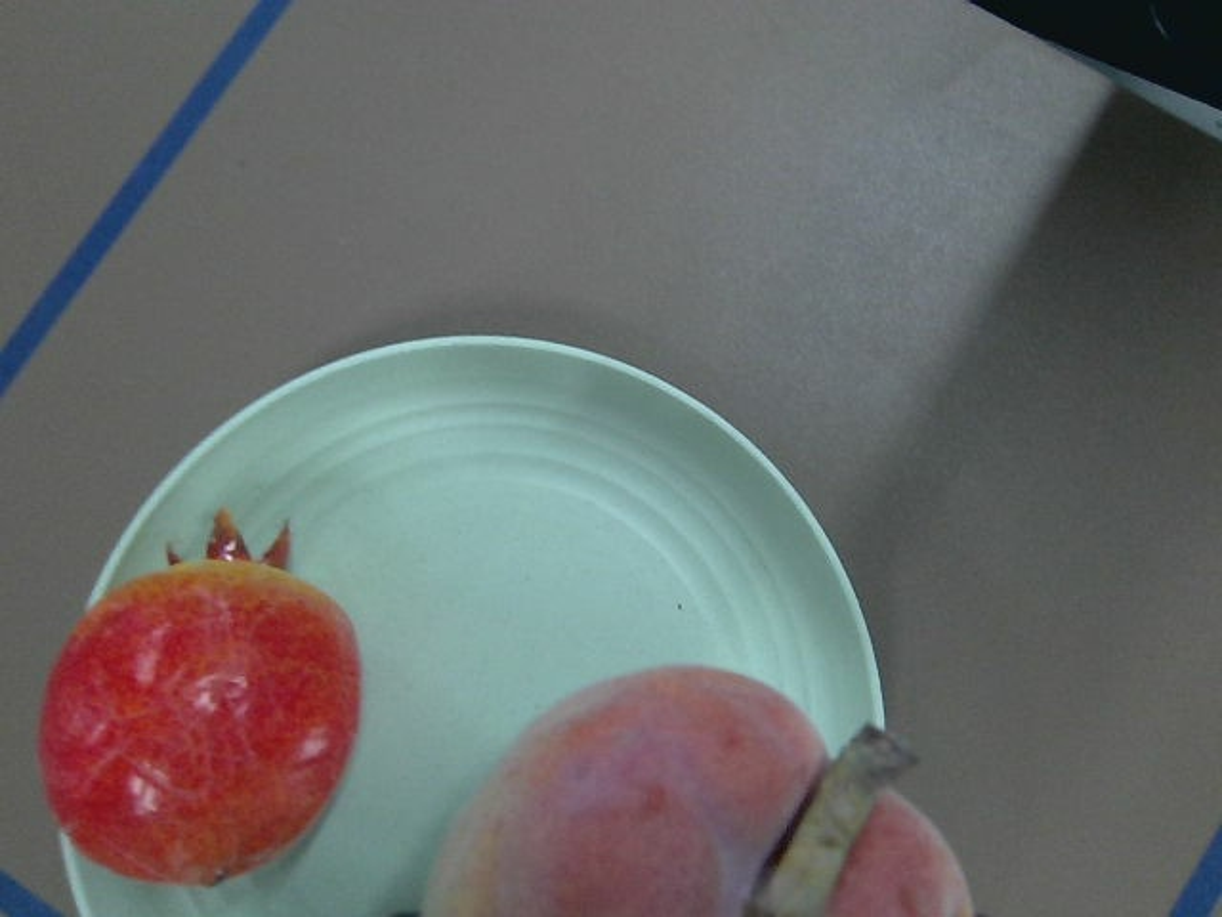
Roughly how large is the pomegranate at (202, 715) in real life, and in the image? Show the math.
Actual size ≈ 7.9 cm
Endpoints: (111, 590), (295, 842)
Size in pixels = √((295 - 111)² + (842 - 590)²) = 312 px
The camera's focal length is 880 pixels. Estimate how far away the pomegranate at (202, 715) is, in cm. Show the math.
Depth = focal length × actual size / size in pixels = 880 × 7.9 / 312 = 22.3 cm
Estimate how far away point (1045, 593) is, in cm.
27.0
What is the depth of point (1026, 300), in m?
0.28
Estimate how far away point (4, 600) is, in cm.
28.4
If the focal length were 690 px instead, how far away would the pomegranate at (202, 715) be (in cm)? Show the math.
Depth = focal length × actual size / size in pixels = 690 × 7.9 / 312 = 17.5 cm
